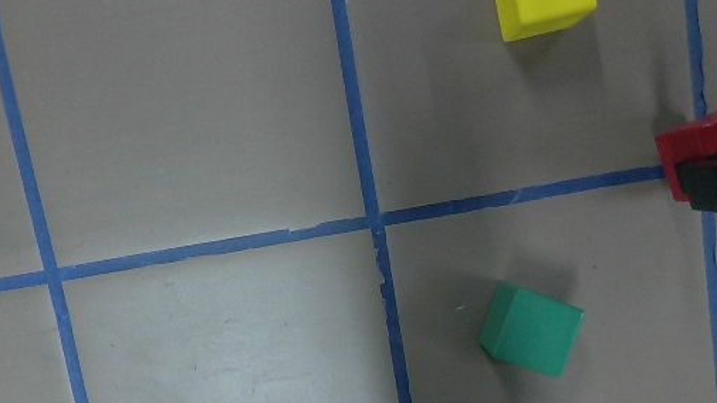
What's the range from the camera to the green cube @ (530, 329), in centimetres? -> Roughly 44.7 centimetres.
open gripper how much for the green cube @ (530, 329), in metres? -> Close to 0.060 metres.
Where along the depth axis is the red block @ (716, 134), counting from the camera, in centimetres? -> The red block @ (716, 134) sits about 41.3 centimetres away.
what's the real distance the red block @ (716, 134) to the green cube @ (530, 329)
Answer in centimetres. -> 16.7 centimetres or so.
